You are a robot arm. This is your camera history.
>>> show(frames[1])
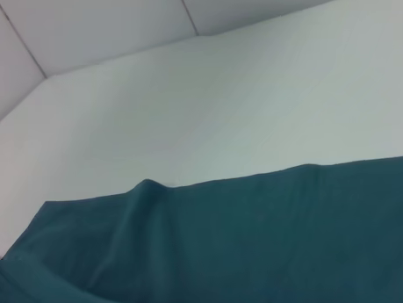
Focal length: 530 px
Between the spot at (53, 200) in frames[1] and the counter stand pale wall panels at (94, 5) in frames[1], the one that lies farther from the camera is the counter stand pale wall panels at (94, 5) in frames[1].
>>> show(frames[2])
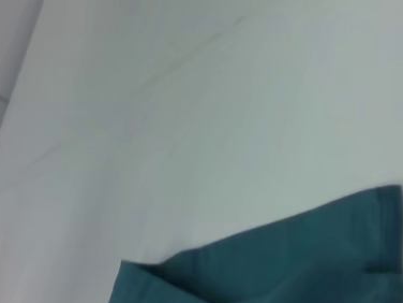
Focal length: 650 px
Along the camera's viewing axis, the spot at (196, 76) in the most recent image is 566 mm out.
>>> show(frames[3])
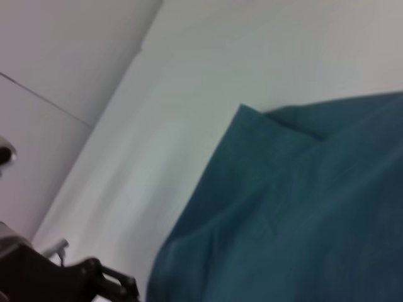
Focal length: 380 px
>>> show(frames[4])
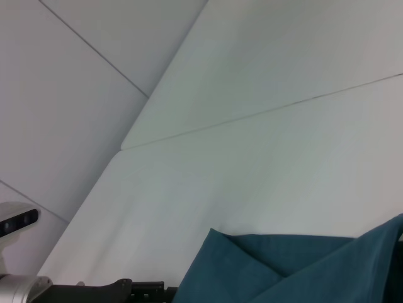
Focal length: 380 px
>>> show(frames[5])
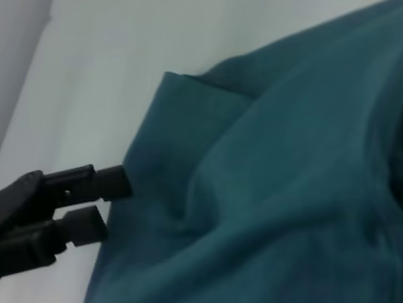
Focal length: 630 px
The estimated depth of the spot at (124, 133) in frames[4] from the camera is 1031 mm.
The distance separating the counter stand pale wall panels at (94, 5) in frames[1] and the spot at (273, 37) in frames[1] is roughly 372 mm.
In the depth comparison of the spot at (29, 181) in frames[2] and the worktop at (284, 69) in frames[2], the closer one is the worktop at (284, 69) in frames[2].
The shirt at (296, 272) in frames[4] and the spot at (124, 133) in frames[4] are 764 mm apart.
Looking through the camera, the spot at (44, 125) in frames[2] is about 861 mm away.
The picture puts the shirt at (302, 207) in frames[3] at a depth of 297 mm.
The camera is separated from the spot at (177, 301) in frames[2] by 416 mm.
